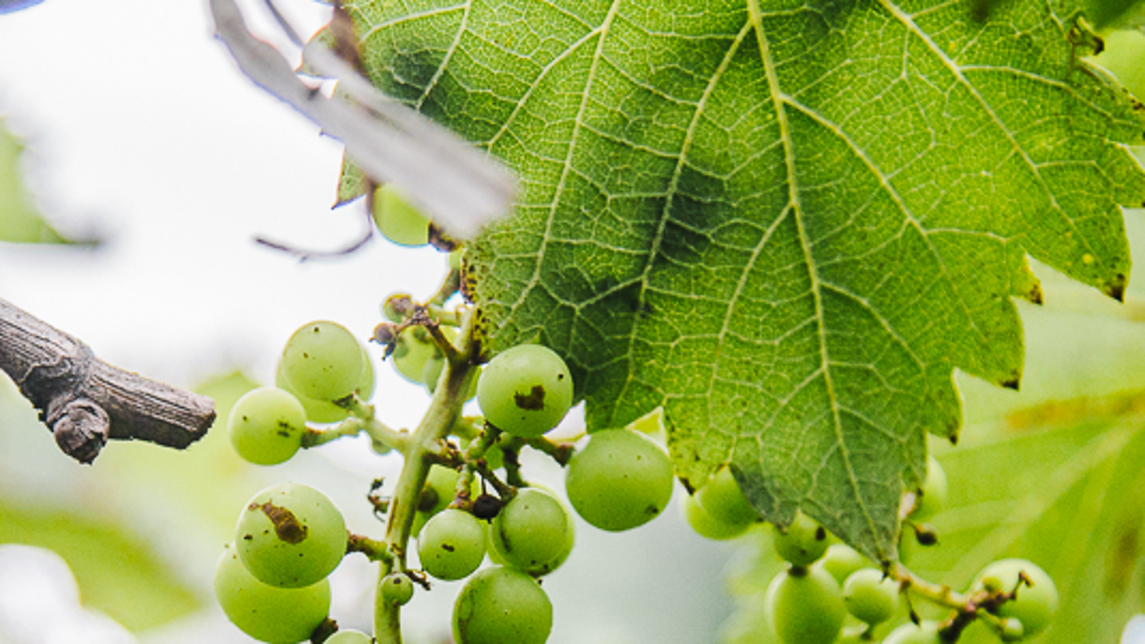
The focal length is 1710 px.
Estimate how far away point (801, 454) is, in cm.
21.2
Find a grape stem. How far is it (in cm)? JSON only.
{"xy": [401, 531], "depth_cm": 19.6}
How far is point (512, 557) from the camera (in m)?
0.198
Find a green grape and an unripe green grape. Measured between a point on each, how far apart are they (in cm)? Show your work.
Green grape: pixel (292, 535), depth ≈ 19.1 cm
Unripe green grape: pixel (268, 604), depth ≈ 20.0 cm
Difference across the image ≈ 0.9 cm
Depth difference = 20.0 - 19.1 = 0.9 cm
Distance = sqrt(difference across the image^2 + depth difference^2) = sqrt(0.9^2 + 0.9^2) = 1.3 cm
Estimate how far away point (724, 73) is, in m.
0.207
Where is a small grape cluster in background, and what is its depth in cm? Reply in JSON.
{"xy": [878, 600], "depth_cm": 23.2}
